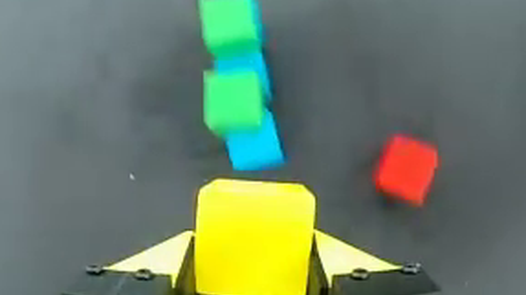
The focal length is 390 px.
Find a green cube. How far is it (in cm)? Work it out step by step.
Pixel: (235, 99)
Edges: (203, 104), (262, 102)
Size in the image = √((262 - 203)² + (104 - 102)²) = 59 px
True size ≈ 3.3 cm
Distance from the camera = focal length · true size / size in the image = 390 · 3.3 / 59 = 21.8 cm
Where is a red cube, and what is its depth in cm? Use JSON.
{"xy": [405, 169], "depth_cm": 21.6}
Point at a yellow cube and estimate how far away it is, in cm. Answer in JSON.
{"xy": [255, 224], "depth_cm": 9.7}
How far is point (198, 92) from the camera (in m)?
0.280
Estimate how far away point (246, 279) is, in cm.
9.4
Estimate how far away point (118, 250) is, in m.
0.252
